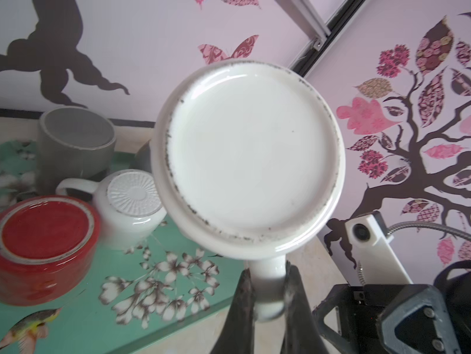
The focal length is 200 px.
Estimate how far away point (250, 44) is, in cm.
56.5
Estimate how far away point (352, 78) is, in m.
0.658
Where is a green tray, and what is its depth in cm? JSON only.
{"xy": [86, 331], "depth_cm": 23.9}
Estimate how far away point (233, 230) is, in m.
0.068
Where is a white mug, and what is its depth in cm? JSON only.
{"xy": [247, 148], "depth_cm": 7.7}
